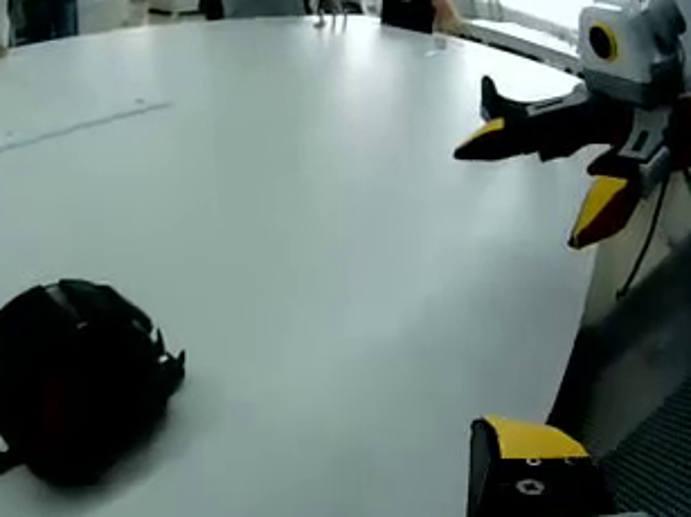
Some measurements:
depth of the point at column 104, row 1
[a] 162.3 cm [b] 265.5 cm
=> b
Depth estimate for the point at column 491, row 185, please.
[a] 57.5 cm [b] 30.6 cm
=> a
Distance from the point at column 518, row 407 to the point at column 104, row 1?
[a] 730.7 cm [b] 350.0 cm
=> b
